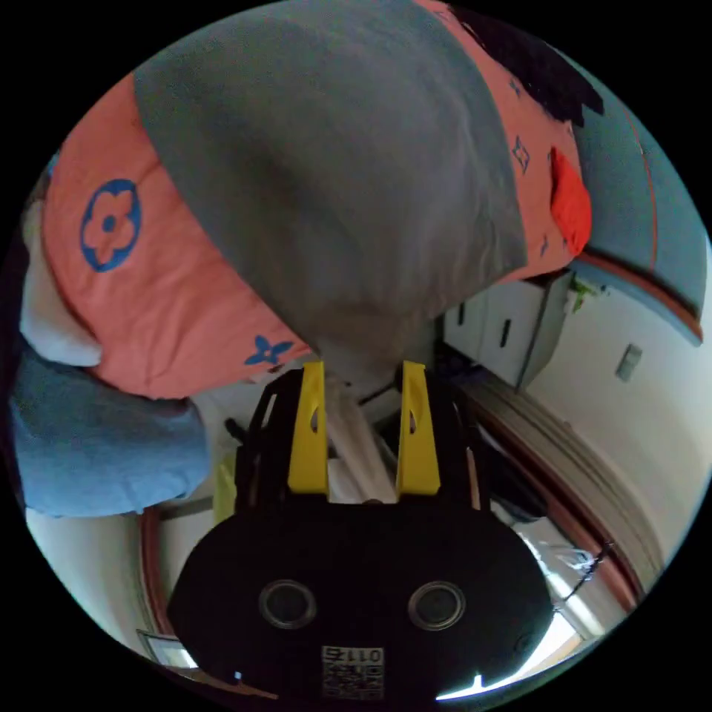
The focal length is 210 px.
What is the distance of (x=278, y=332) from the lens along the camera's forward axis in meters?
0.153
